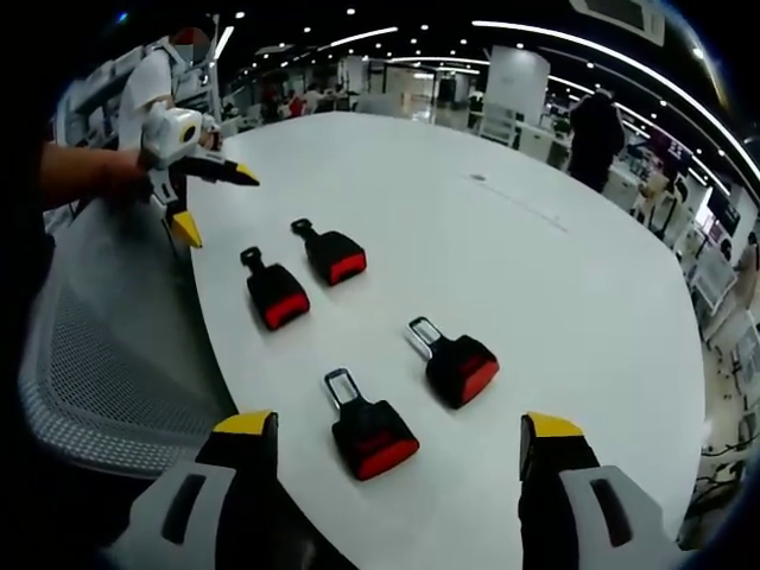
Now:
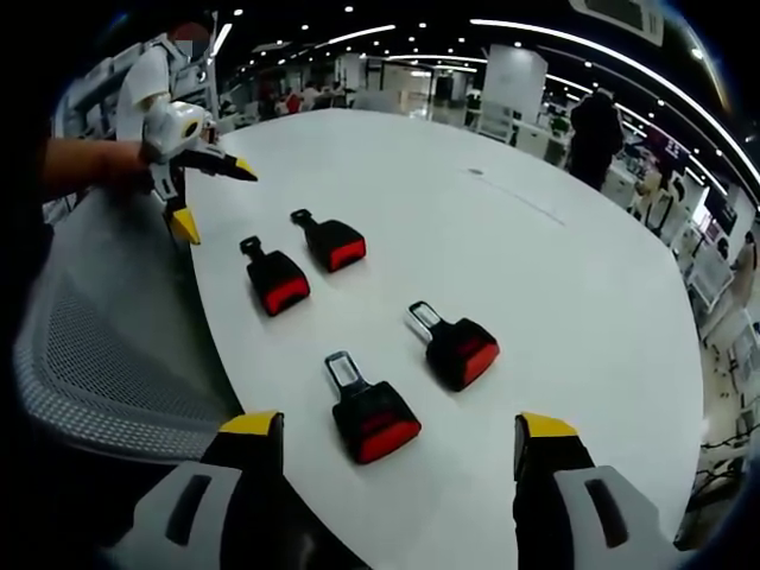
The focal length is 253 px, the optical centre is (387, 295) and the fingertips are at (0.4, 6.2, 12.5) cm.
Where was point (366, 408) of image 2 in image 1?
[365, 427]
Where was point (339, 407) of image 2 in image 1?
[338, 425]
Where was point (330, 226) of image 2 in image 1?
[331, 237]
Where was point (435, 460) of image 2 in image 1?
[433, 475]
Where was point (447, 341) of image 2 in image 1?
[447, 358]
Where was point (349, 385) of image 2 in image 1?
[349, 403]
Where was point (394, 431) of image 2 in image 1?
[393, 449]
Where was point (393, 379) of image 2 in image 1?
[392, 398]
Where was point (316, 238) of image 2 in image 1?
[316, 249]
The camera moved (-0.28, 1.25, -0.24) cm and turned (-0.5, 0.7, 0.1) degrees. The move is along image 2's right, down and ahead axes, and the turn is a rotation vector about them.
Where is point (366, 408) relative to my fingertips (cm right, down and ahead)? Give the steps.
Same point in image 1: (365, 427)
Lens distortion: too large to triangulate
Estimated depth ≈ 16.2 cm
Right of the camera ≈ -1.5 cm
Down from the camera ≈ 7.9 cm
From the fingertips = (right, down, depth) − fingertips = (-1.5, 7.9, 16.2) − (0.4, 6.2, 12.5) = (-1.9, 1.7, 3.7) cm
Is that point where the fingertips would close? no
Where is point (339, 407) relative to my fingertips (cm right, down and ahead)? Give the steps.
Same point in image 1: (338, 425)
Lens distortion: too large to triangulate
Estimated depth ≈ 16.8 cm
Right of the camera ≈ -3.5 cm
Down from the camera ≈ 8.2 cm
From the fingertips = (right, down, depth) − fingertips = (-3.5, 8.2, 16.8) − (0.4, 6.2, 12.5) = (-3.9, 2.0, 4.3) cm
Is that point where the fingertips would close? no
